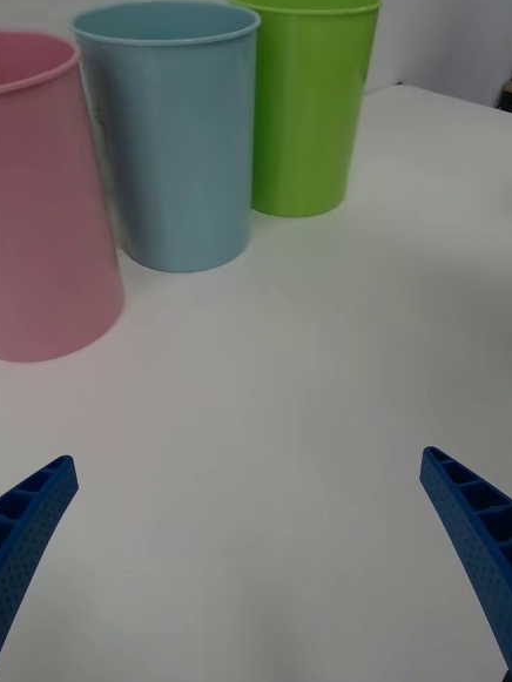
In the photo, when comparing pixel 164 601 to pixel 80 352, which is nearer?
pixel 164 601

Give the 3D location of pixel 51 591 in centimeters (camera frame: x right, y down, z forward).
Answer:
(-12.2, 14.9, 27.4)

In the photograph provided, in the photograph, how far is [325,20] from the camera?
423mm

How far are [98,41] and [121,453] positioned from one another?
0.316m

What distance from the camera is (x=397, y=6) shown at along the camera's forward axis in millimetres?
822

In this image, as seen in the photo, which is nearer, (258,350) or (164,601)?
(164,601)

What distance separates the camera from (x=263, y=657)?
0.254 meters

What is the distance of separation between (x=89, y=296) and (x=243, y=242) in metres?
0.197

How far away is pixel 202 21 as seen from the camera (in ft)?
1.485

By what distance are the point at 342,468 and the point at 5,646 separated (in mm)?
229

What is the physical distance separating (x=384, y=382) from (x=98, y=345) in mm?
258

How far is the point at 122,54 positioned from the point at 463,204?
0.457 meters

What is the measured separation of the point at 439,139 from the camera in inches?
29.85

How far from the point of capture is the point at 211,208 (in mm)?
454

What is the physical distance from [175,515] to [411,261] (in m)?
0.372

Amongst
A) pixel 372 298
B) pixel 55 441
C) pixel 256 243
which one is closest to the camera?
pixel 55 441

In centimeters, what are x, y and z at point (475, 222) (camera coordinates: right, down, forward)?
(27.4, -14.8, 57.3)

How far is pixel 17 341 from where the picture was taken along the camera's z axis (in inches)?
15.27

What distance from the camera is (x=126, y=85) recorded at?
36.4cm

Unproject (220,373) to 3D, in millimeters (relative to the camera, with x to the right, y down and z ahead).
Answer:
(-31, 28, 400)

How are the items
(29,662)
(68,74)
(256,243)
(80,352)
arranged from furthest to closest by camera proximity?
(256,243)
(80,352)
(68,74)
(29,662)

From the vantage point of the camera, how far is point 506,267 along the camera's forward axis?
0.506 m

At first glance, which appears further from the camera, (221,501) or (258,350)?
(258,350)
